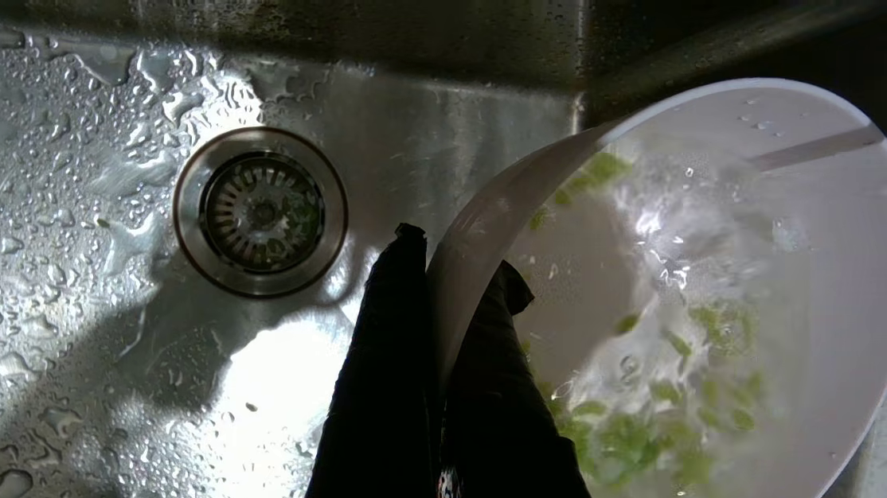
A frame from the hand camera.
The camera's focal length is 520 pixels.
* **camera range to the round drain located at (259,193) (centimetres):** 35.4
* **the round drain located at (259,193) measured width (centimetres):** 11.4
